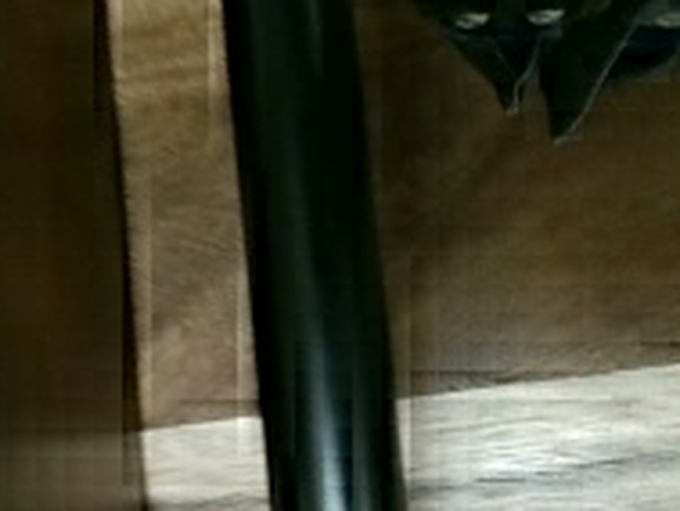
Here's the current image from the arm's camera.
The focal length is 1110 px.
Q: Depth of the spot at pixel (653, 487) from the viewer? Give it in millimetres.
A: The camera sees the spot at pixel (653, 487) at a depth of 222 millimetres.
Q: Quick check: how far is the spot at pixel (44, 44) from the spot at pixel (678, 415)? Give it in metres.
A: A straight line from the spot at pixel (44, 44) to the spot at pixel (678, 415) would be 0.144 metres long.
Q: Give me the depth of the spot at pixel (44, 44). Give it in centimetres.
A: The spot at pixel (44, 44) is at a depth of 21.4 centimetres.
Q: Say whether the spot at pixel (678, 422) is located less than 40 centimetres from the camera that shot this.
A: yes
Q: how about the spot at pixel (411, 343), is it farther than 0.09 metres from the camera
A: yes
